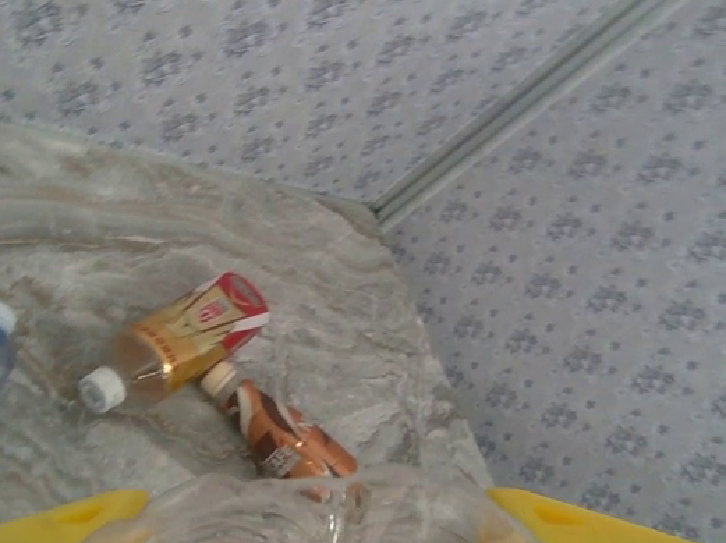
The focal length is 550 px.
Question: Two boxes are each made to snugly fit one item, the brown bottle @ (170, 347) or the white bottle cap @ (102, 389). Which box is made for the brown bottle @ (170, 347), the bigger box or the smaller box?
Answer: the bigger box

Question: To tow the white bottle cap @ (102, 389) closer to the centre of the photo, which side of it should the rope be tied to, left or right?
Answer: right

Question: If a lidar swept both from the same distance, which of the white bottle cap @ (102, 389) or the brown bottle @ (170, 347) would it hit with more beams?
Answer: the brown bottle

